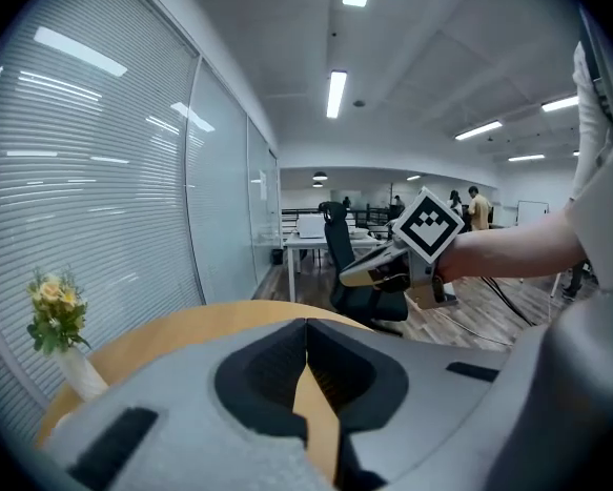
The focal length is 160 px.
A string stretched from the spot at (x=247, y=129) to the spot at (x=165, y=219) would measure 1.721 meters.
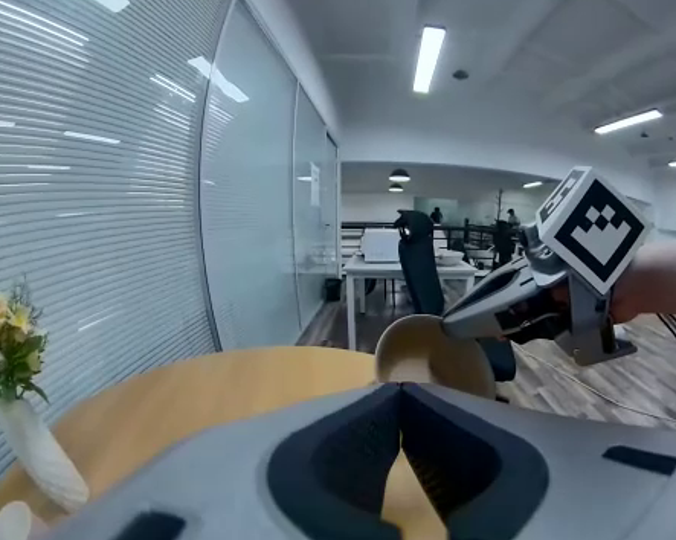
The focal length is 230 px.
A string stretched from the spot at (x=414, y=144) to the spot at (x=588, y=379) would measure 4.007 meters.
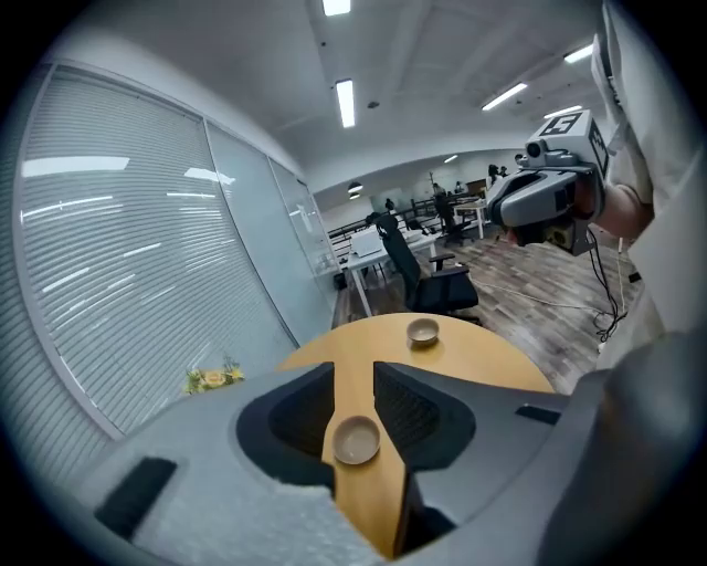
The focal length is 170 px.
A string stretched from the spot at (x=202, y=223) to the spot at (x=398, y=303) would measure 2.169 meters.
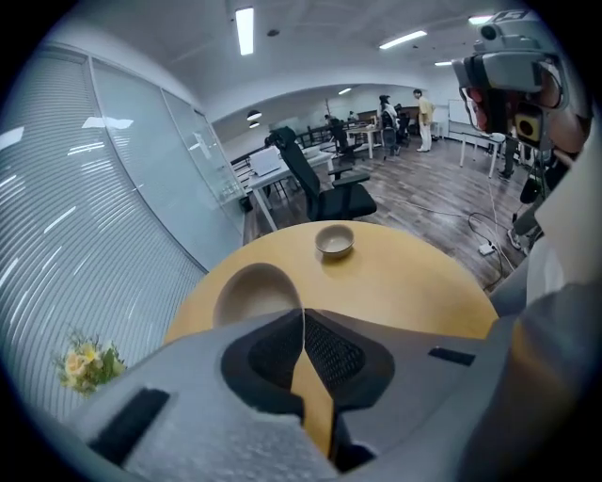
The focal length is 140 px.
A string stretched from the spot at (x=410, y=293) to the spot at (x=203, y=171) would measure 2.269 meters.
